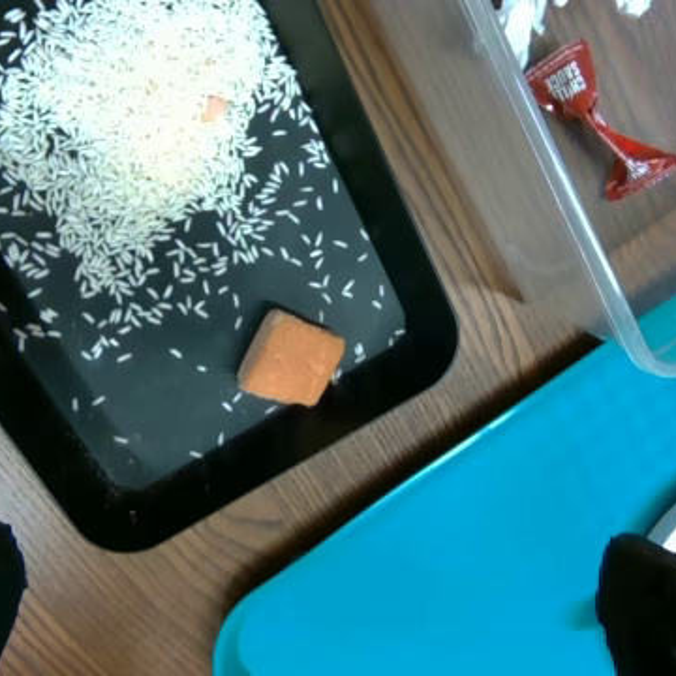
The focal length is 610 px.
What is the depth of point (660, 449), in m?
0.357
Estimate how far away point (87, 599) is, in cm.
30.5
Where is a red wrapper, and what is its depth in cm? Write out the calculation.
Location: (562, 77)
Endpoints: (554, 54), (649, 186)
Span in pixels = √((649 − 554)² + (186 − 54)²) = 163 px
Physical span ≈ 8.0 cm
Distance = focal length × physical span ÷ span in pixels = 610 × 8.0 ÷ 163 = 29.9 cm
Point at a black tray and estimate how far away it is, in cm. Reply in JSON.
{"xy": [145, 459], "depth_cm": 29.3}
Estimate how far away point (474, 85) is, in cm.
22.5
